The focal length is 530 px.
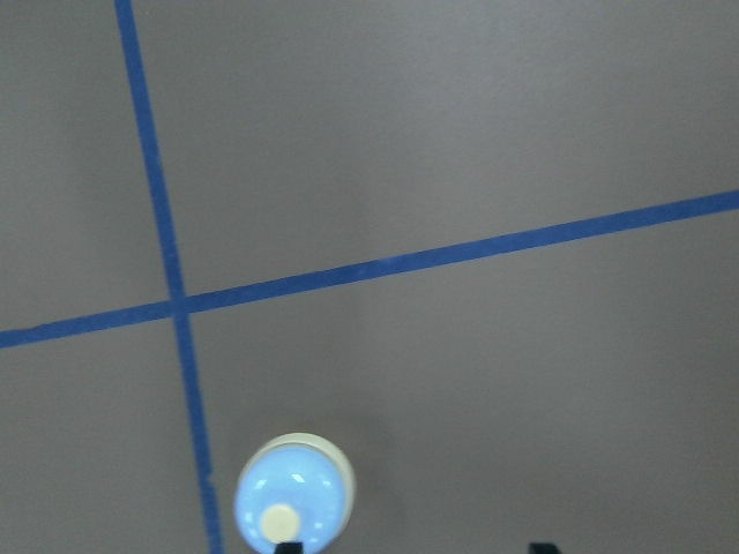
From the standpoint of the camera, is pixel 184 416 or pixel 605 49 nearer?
pixel 605 49

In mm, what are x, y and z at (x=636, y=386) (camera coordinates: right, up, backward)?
(155, -65, -309)

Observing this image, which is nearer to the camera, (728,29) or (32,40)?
(728,29)

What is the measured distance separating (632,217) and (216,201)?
9.58 inches

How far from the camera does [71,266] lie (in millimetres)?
328

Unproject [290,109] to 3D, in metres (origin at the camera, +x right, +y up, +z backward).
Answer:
(-0.047, 0.099, -0.317)

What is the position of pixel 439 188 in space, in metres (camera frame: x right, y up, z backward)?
(0.041, 0.051, -0.312)

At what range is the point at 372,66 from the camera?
31.3cm

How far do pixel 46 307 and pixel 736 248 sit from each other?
0.414 metres

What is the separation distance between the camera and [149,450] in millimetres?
329

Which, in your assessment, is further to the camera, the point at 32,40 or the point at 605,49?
the point at 32,40

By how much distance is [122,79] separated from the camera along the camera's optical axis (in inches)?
12.71

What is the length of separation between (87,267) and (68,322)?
0.119 ft

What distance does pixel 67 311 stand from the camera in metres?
0.329

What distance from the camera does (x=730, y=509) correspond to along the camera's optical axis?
0.309m

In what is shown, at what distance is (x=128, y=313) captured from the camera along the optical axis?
326 millimetres

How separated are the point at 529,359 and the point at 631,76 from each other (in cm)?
17.2

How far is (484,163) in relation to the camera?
31.0 centimetres

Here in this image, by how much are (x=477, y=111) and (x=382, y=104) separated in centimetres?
5.5

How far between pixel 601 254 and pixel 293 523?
0.223 meters

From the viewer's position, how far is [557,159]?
0.307 meters
